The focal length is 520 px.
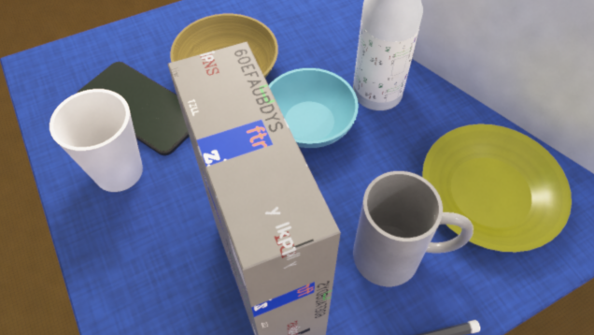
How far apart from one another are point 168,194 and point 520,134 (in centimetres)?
39.1

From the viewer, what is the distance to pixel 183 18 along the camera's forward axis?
2.316ft

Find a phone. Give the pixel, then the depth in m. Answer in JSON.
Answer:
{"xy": [146, 107], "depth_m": 0.614}

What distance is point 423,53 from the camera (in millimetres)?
644

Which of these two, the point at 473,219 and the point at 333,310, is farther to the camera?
the point at 473,219

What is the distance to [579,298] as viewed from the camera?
125.7cm

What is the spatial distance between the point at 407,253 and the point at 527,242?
5.95 inches

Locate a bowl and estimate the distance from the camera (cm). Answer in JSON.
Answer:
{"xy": [315, 106], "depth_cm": 61.9}

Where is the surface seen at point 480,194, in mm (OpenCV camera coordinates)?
(196, 28, 554)

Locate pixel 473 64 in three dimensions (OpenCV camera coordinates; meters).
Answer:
(0.205, -0.120, 0.595)

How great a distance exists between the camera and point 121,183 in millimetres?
552

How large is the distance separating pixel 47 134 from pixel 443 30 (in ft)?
1.537

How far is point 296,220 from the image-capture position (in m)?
0.279

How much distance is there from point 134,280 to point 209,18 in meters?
0.325

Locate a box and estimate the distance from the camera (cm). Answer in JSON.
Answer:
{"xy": [261, 200], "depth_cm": 28.5}

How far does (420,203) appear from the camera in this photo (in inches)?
18.57

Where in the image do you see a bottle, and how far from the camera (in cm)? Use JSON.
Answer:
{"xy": [388, 34], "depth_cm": 51.8}

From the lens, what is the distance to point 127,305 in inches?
19.64

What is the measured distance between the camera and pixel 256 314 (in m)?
0.329
